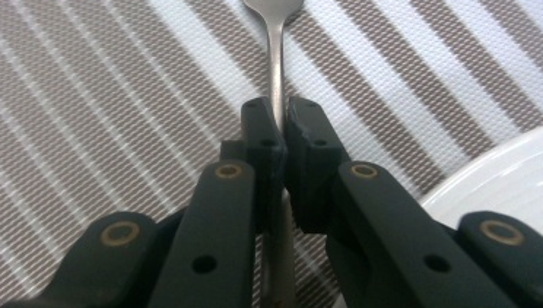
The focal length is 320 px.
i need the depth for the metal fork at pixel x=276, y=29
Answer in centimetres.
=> 11.0
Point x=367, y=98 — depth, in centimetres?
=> 11.6
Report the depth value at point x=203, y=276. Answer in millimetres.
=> 50
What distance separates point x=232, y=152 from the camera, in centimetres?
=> 8.9
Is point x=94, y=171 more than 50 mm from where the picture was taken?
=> Yes
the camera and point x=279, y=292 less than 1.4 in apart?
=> No
